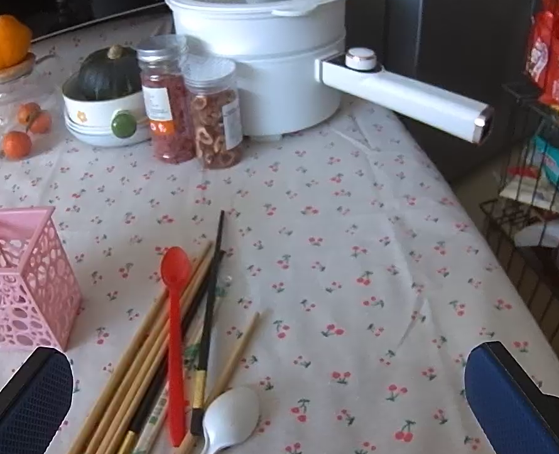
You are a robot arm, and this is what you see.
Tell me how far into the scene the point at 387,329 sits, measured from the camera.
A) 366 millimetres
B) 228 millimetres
A
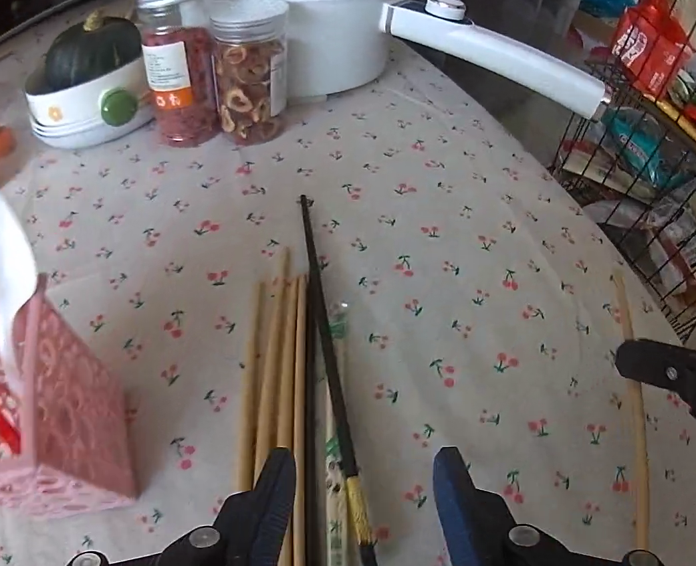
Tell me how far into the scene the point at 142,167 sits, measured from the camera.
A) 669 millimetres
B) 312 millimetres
B
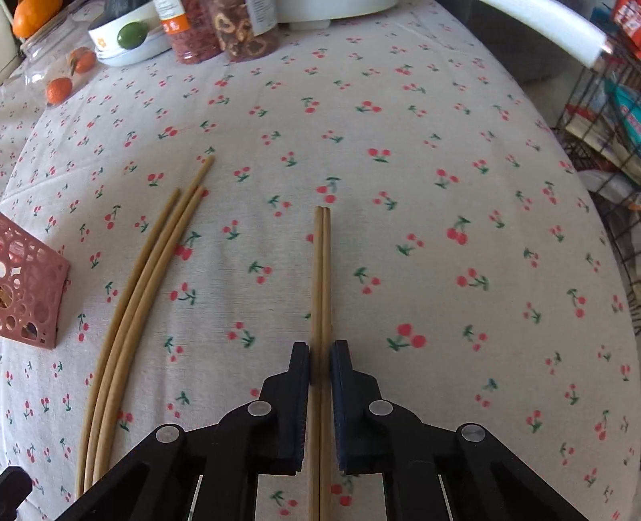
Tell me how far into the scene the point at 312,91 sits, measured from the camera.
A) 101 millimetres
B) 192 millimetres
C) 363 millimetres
B
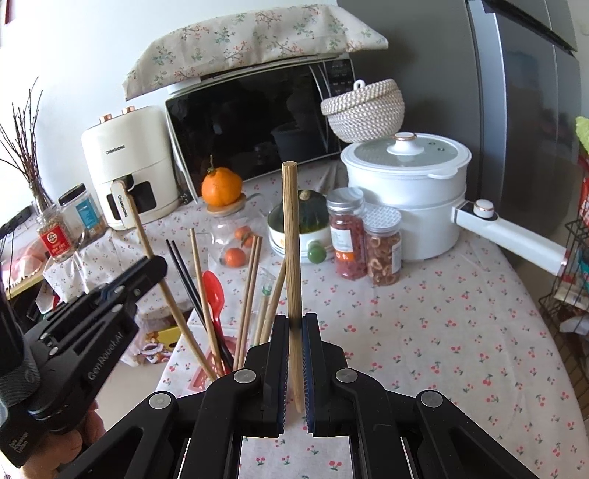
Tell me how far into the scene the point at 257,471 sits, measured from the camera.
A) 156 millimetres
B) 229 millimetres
B
